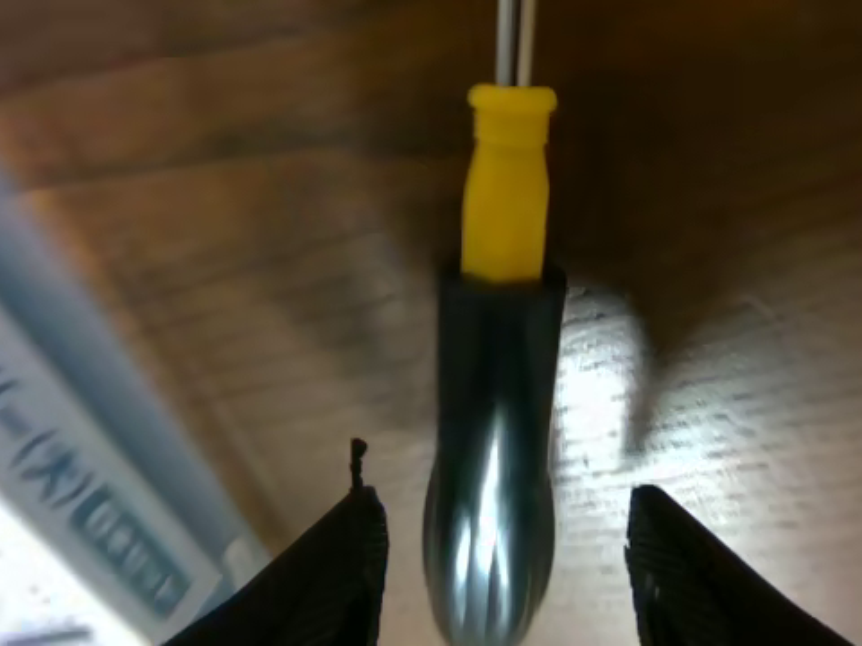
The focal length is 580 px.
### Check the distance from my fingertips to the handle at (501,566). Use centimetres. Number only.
0.9

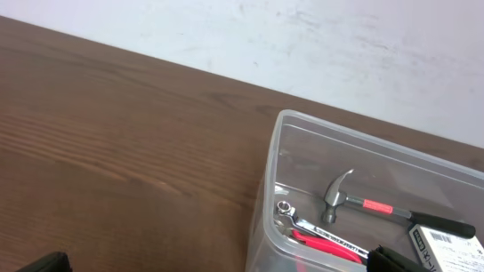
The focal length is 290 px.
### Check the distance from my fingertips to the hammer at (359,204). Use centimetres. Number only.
30.0

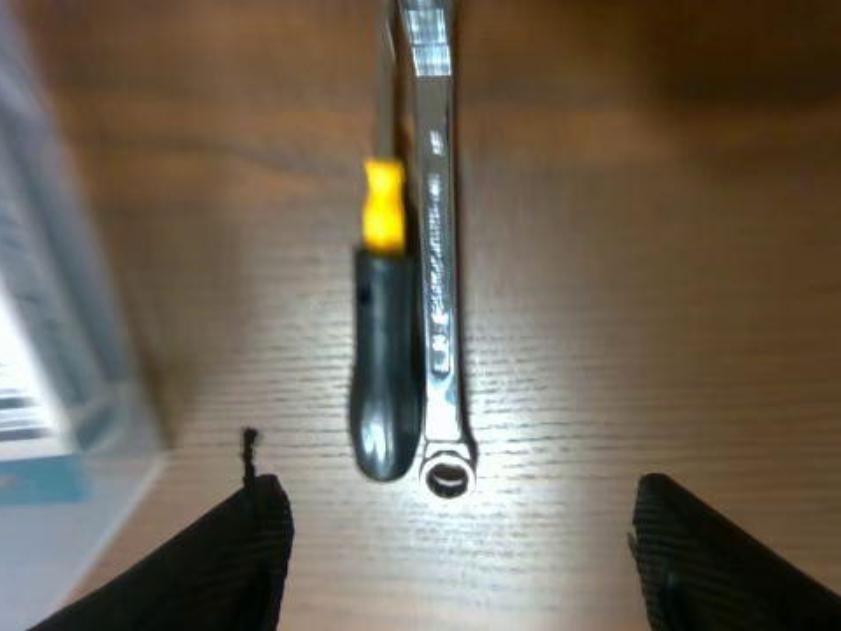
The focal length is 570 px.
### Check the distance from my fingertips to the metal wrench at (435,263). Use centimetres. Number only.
8.3

